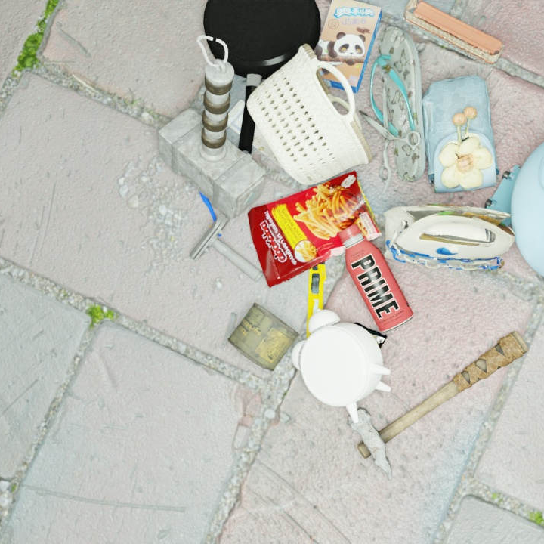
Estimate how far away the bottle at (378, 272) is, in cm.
111.2
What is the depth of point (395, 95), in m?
1.12
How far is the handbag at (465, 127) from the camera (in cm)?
112.4
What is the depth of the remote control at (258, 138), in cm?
119.3
